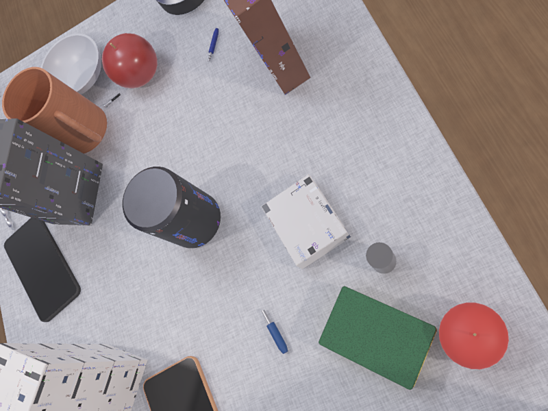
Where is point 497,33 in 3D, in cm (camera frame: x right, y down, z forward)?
(65.3, -50.1, 149.6)

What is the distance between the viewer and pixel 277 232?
1.923ft

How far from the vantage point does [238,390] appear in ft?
1.910

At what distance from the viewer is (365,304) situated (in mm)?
531

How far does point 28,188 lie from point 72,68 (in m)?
0.269

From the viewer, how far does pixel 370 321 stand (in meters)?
0.525

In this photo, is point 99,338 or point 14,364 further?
point 99,338

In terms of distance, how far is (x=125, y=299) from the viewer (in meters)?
0.657

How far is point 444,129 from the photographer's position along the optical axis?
57.99 inches

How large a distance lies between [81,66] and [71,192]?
0.753 feet

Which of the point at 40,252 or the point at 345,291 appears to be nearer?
the point at 345,291

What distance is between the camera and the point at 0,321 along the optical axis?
5.877 feet

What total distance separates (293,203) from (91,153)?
0.328 m

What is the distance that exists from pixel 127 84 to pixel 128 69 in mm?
26

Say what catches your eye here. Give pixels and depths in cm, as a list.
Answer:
- sponge (378, 337): 51.9 cm
- box (305, 222): 57.9 cm
- plug (213, 43): 70.9 cm
- cylinder (381, 257): 52.9 cm

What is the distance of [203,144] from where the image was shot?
68.0cm

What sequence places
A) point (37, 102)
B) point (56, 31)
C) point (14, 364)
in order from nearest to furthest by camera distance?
point (14, 364) → point (37, 102) → point (56, 31)

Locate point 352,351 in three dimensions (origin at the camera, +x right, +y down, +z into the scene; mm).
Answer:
(80, 149, 524)
